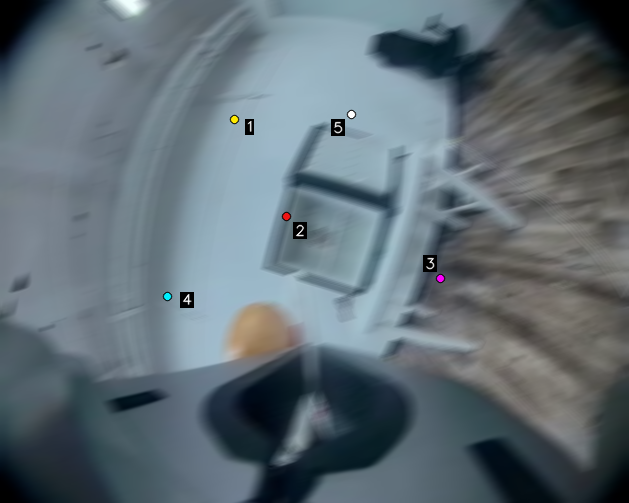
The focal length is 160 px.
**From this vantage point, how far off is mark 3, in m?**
~1.16 m

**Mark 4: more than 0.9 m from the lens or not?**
Yes

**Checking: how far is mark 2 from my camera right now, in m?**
~0.73 m

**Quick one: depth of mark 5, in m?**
~1.33 m

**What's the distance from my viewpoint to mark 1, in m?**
~1.41 m

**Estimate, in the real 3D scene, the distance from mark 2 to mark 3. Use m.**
~1.28 m

